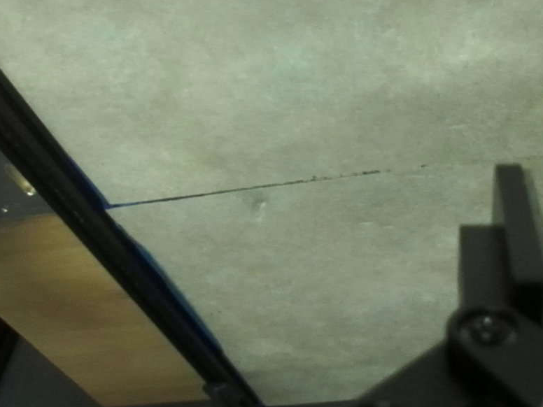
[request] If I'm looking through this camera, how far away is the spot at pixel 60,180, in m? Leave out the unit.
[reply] 0.489
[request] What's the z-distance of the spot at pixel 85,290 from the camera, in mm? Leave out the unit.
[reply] 613
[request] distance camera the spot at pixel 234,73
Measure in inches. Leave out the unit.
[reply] 16.4
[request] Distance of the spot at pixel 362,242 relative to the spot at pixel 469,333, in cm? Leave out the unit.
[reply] 41.7
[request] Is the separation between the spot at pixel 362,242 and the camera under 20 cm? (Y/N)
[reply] N.
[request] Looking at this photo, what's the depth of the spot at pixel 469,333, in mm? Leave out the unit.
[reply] 103
